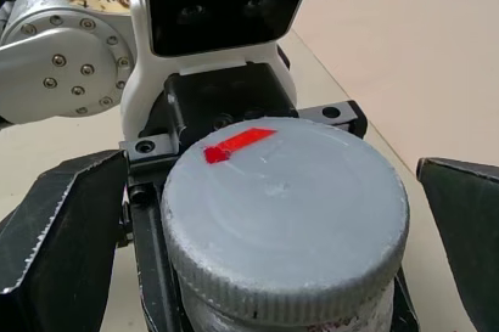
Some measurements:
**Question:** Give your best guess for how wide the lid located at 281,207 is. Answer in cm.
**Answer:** Just about 4.1 centimetres.

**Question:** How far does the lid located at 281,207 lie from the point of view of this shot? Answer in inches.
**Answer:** 3.3 inches, roughly.

